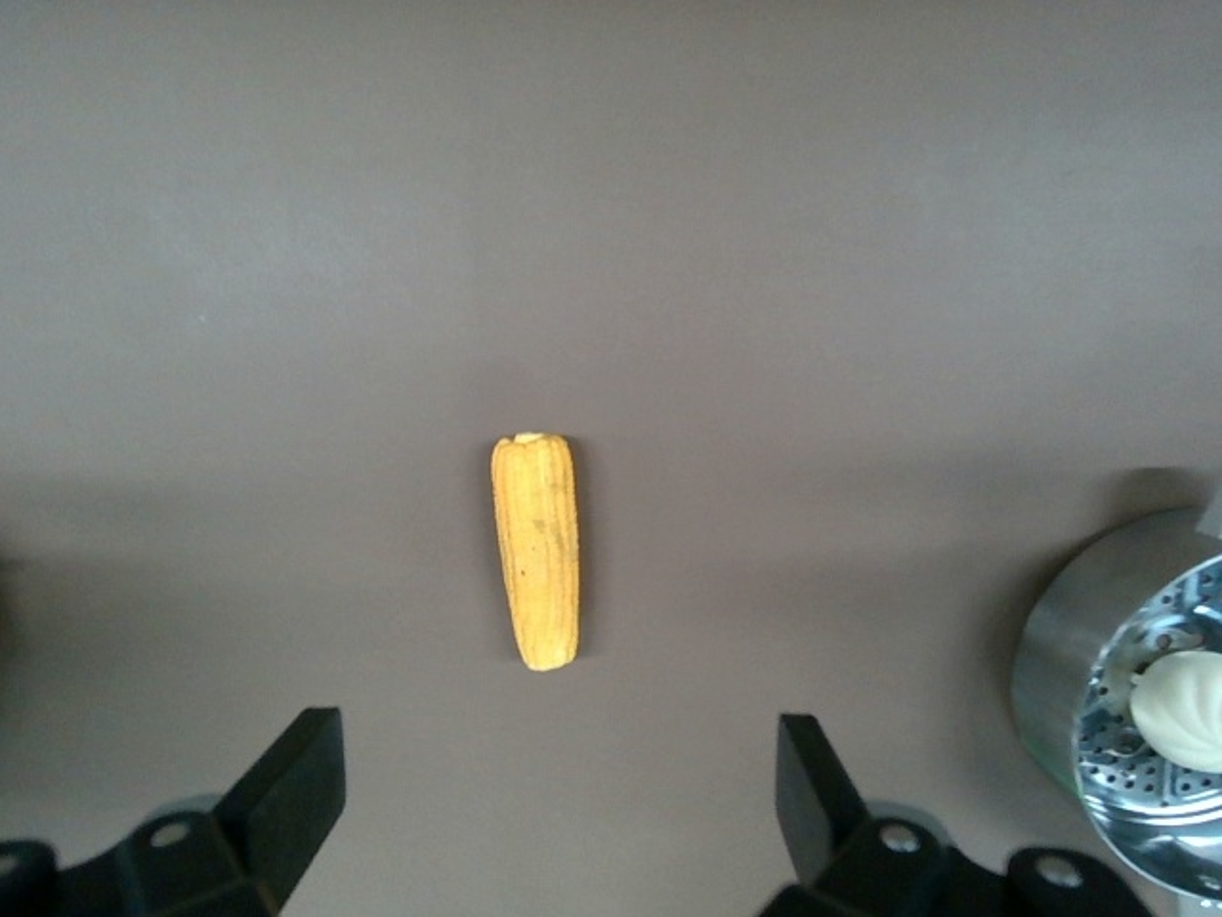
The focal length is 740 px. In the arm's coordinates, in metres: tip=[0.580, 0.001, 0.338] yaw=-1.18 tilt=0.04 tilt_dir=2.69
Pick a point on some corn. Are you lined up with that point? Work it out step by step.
Corn: at (531, 463)
Spot straight below the gripper: (610, 478)
Error right in the image ~ -0.047 m
Error up in the image ~ 0.017 m
Image right, in the arm's axes = (cos(yaw), sin(yaw)) = (cos(-1.18), sin(-1.18)) = (0.381, -0.925)
Image up, in the arm's axes = (-sin(yaw), cos(yaw)) = (0.925, 0.381)
Move = error right * image right + error up * image up = -0.047 * (0.381, -0.925) + 0.017 * (0.925, 0.381) = (-0.002, 0.050) m
Target = tip + move = (0.580, 0.001) + (-0.002, 0.050) = (0.578, 0.051) m
Distance to move = sqrt((-0.002)**2 + 0.050**2) = 0.050 m
Lined up (within 0.02 m)? 0.050 >= 0.02, so no
